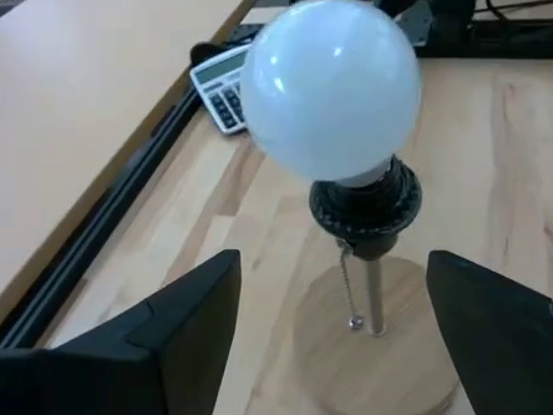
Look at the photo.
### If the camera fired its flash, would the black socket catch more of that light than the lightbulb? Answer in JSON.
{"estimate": "no"}

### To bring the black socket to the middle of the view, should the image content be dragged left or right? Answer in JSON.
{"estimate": "left"}

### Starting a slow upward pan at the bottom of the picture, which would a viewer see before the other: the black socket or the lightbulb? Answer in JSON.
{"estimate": "the black socket"}

